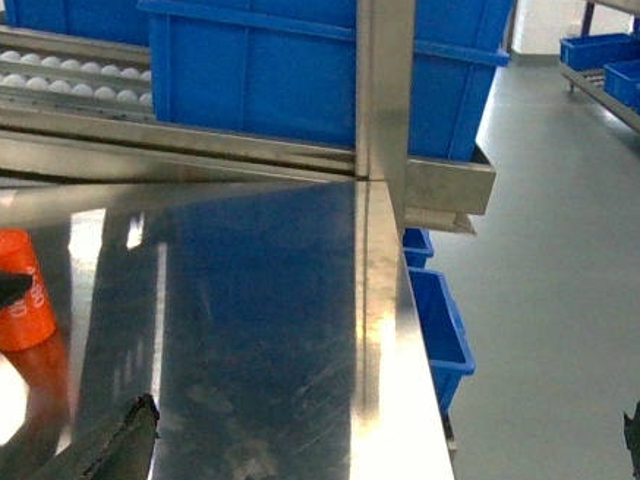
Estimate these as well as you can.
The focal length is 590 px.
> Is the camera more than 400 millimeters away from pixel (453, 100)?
Yes.
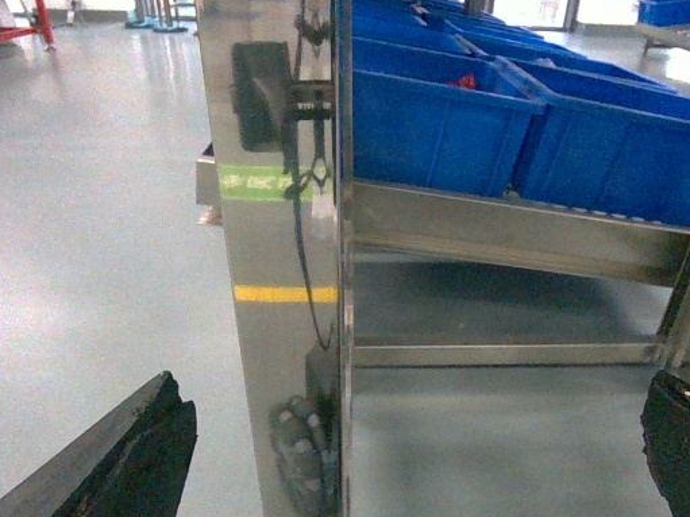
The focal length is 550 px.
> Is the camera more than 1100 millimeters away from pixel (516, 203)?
No.
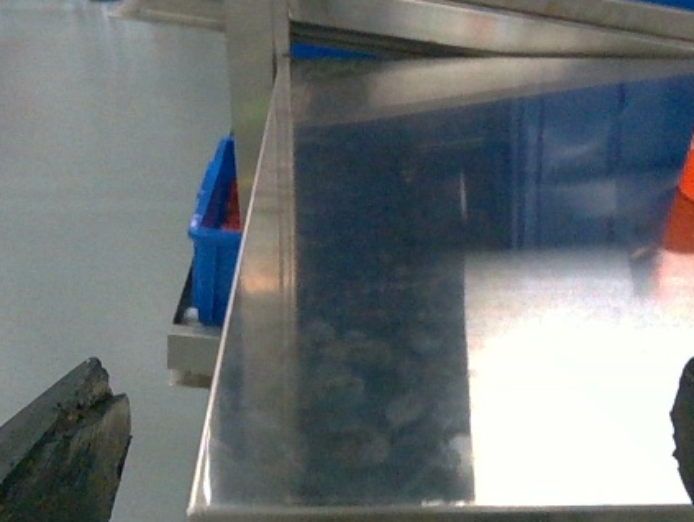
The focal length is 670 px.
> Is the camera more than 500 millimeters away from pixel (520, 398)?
No.
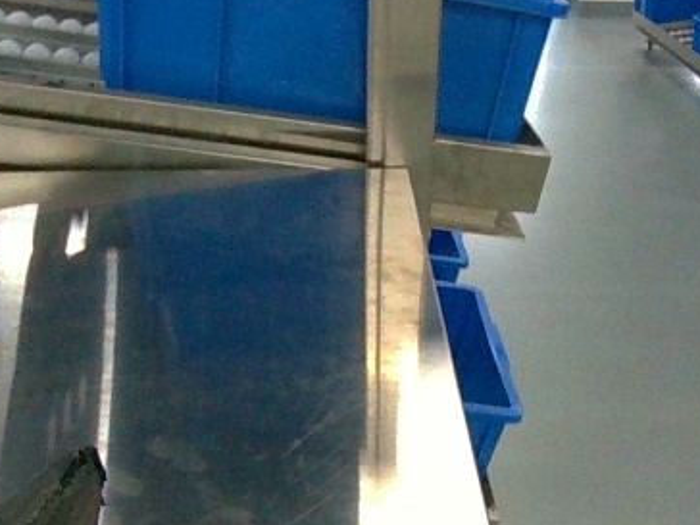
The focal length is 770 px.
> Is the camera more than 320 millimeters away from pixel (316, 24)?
Yes.
